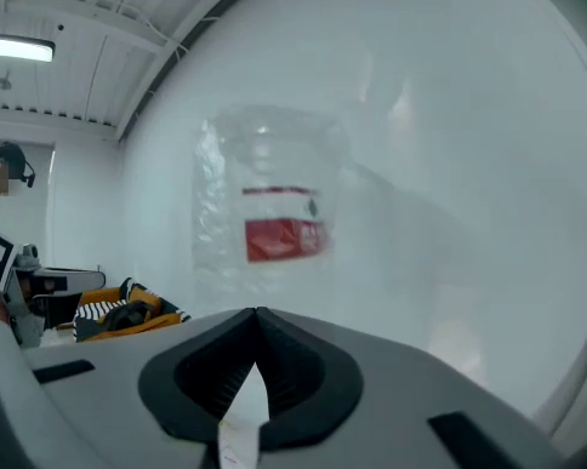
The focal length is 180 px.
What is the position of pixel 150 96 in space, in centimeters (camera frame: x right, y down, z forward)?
(-136.4, -139.3, 119.0)

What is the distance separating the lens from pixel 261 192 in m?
0.225

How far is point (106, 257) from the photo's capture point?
1.491 m

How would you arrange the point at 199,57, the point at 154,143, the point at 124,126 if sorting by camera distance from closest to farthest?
the point at 199,57 < the point at 154,143 < the point at 124,126

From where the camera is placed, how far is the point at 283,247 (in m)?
0.230

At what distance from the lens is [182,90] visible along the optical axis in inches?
33.74

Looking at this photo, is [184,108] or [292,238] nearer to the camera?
[292,238]

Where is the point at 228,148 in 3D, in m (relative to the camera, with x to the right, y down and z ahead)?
(-0.090, -0.124, 0.233)

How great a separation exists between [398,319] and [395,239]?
0.182m

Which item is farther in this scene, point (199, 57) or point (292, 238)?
point (199, 57)

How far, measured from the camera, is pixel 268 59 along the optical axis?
20.80 inches

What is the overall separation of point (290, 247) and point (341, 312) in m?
0.314

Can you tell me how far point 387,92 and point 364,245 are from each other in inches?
14.94

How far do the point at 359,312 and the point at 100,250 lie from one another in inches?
102.63

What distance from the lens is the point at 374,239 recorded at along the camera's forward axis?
0.416m

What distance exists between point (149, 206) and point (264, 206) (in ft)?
4.435

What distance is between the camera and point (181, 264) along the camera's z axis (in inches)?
33.95

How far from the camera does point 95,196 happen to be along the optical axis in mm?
1396

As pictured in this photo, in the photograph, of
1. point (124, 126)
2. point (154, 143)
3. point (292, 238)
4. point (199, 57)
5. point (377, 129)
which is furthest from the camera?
point (124, 126)

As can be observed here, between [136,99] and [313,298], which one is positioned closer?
[313,298]

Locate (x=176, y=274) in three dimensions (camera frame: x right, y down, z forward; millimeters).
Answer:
(-655, 238, 897)

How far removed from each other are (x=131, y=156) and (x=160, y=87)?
0.844 m

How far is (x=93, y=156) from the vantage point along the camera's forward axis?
1349 millimetres
